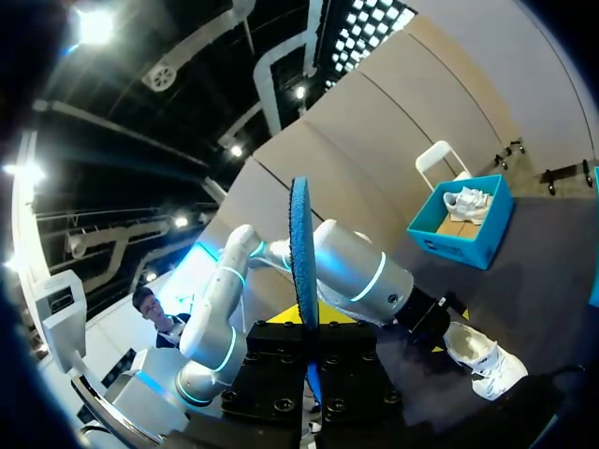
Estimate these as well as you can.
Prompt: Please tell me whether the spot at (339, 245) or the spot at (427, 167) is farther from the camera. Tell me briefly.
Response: The spot at (427, 167).

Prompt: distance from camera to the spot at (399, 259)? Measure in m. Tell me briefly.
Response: Close to 0.91 meters.

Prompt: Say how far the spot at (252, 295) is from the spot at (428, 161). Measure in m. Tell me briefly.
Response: I'd say 2.27 meters.

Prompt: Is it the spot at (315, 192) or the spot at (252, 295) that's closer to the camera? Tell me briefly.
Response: The spot at (315, 192) is closest.

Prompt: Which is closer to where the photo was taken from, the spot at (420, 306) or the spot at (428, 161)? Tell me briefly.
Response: The closer one is the spot at (420, 306).

